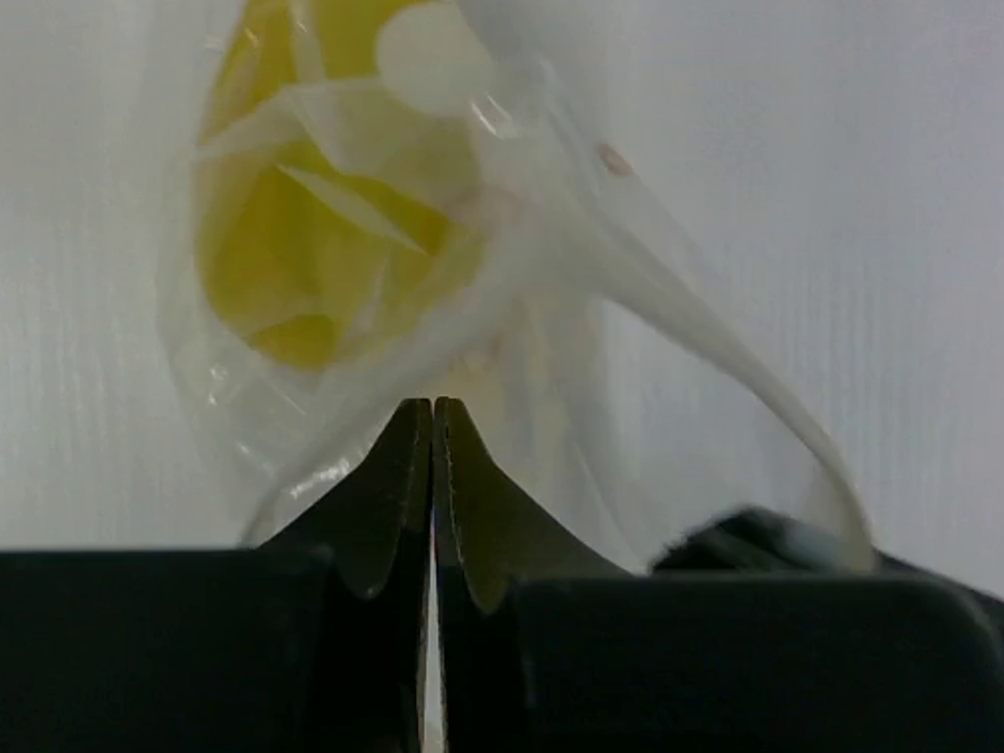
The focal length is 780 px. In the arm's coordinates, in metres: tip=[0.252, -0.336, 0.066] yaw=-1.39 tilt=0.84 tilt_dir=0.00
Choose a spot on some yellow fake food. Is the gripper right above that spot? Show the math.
Yellow fake food: pixel (339, 170)
Where the gripper would land: (393, 384)
Offset right in the image ≈ -0.013 m
Offset up in the image ≈ 0.054 m
Image right, in the arm's axes = (cos(yaw), sin(yaw)) = (cos(-1.39), sin(-1.39)) = (0.180, -0.984)
Image up, in the arm's axes = (-sin(yaw), cos(yaw)) = (0.984, 0.180)
Move = offset right × image right + offset up × image up = -0.013 × (0.180, -0.984) + 0.054 × (0.984, 0.180) = (0.051, 0.023) m
Target = tip + move = (0.252, -0.336) + (0.051, 0.023) = (0.303, -0.313) m
Length of the move = √(0.051² + 0.023²) = 0.056 m
Lined up (within 0.02 m)? 0.056 ≥ 0.02, so no
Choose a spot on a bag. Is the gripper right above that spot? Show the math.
Bag: pixel (401, 220)
Where the gripper would land: (393, 384)
Offset right in the image ≈ 0.002 m
Offset up in the image ≈ 0.042 m
Image right, in the arm's axes = (cos(yaw), sin(yaw)) = (cos(-1.39), sin(-1.39)) = (0.180, -0.984)
Image up, in the arm's axes = (-sin(yaw), cos(yaw)) = (0.984, 0.180)
Move = offset right × image right + offset up × image up = 0.002 × (0.180, -0.984) + 0.042 × (0.984, 0.180) = (0.042, 0.006) m
Target = tip + move = (0.252, -0.336) + (0.042, 0.006) = (0.294, -0.330) m
Length of the move = √(0.042² + 0.006²) = 0.042 m
Lined up (within 0.02 m)? 0.042 ≥ 0.02, so no
